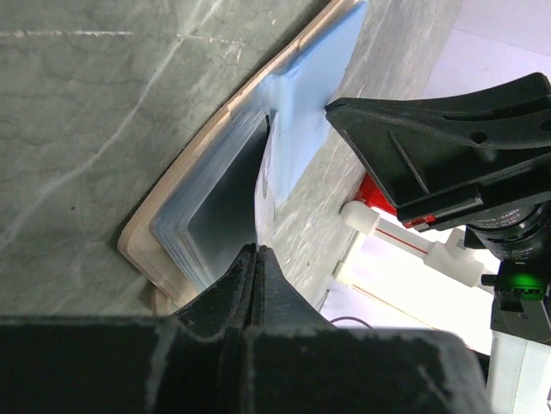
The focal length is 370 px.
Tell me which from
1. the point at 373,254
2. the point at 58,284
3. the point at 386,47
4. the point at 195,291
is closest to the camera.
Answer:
the point at 58,284

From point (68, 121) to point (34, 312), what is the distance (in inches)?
2.03

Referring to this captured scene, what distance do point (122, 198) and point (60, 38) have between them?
4.7cm

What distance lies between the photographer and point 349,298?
1.001 metres

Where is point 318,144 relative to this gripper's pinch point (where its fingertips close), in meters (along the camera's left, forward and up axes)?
(-0.033, 0.086, 0.058)

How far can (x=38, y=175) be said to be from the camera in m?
0.079

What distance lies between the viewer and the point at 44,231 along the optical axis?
0.087 metres

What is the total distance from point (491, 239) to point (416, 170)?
100mm

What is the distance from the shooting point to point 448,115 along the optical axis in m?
0.208

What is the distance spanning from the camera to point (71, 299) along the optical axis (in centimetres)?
10.6

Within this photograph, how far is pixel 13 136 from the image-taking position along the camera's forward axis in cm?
7.0

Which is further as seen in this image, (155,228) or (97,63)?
(155,228)

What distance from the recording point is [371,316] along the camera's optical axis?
981 millimetres

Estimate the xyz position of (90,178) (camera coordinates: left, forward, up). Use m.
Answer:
(0.046, 0.092, 0.007)

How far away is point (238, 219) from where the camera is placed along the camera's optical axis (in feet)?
0.491

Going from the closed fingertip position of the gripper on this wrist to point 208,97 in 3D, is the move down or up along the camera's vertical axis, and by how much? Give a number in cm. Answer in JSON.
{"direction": "up", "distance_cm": 5.4}

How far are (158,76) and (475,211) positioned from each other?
0.198 metres

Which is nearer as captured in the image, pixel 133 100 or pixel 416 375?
pixel 416 375

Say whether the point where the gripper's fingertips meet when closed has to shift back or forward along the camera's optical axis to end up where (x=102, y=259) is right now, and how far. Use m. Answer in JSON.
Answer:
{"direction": "back", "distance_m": 0.039}

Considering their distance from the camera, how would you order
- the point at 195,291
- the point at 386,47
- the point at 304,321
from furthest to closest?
the point at 386,47, the point at 195,291, the point at 304,321

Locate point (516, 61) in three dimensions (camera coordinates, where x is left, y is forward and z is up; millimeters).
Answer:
(-536, 820, 322)

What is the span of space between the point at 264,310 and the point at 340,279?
0.820 metres

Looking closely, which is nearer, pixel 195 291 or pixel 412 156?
pixel 195 291

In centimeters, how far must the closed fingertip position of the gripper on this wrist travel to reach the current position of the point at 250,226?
1.7

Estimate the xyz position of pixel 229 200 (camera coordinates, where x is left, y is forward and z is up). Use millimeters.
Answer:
(17, 138, 2)

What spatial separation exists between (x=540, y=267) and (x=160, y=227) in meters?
0.292

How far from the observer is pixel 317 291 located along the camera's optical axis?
0.725 meters
